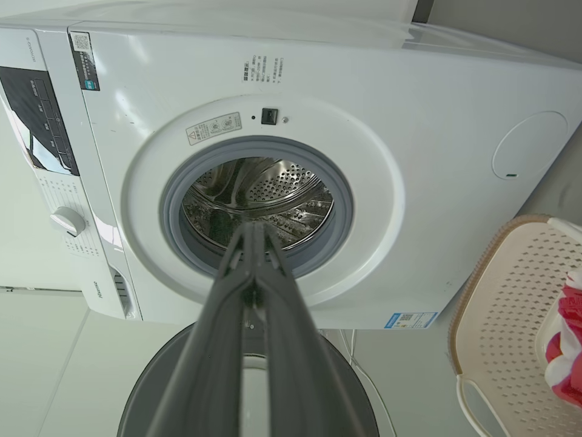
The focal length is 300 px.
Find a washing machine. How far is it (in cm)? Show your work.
Location: (364, 132)
Edges: (26, 158), (541, 177)
Apparent span = √((541 − 26)² + (177 − 158)²) = 515 px
Real span ≈ 80.1 cm
Distance from the camera = focal length × real span ÷ apparent span = 300 × 80.1 ÷ 515 = 46.7 cm
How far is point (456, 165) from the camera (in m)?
0.446
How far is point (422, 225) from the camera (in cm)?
51.9
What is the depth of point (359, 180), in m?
0.482
